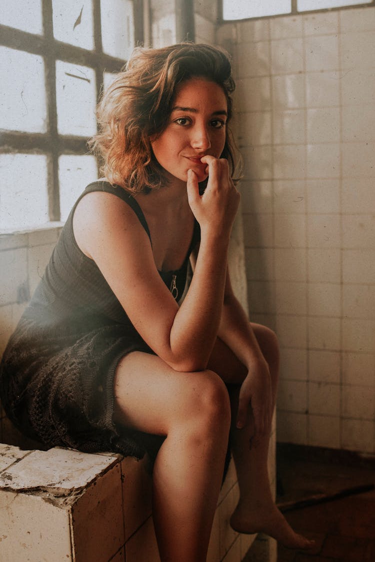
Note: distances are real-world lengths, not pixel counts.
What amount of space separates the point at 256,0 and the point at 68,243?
64.7 inches

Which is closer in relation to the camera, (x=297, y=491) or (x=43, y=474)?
(x=43, y=474)

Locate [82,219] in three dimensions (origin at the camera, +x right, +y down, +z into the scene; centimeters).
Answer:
(-20, -12, 110)

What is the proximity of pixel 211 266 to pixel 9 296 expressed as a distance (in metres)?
0.51

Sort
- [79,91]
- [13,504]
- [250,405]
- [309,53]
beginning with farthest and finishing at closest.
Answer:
1. [309,53]
2. [79,91]
3. [250,405]
4. [13,504]

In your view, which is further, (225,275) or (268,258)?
(268,258)

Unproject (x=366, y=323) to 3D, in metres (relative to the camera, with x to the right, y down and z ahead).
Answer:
(0.73, 0.17, 2.34)

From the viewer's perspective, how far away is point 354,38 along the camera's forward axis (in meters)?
2.17

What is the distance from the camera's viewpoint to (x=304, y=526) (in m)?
1.98

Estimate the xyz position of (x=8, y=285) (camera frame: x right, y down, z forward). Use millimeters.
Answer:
(-394, 10, 1271)

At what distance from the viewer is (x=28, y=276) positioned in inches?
52.0

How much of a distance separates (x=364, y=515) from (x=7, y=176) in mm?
1656

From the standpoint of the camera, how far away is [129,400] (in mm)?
1020

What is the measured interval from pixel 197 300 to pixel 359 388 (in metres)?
1.61

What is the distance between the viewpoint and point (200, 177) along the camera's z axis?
3.77ft

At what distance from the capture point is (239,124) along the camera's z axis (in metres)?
2.38

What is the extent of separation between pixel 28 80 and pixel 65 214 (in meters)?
0.35

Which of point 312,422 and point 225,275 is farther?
point 312,422

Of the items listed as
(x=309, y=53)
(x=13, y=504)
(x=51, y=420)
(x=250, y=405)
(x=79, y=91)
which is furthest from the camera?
(x=309, y=53)

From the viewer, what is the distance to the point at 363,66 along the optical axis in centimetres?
217

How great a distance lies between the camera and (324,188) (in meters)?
2.31

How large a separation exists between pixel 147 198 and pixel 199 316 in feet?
1.06

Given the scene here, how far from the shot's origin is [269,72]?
90.8 inches
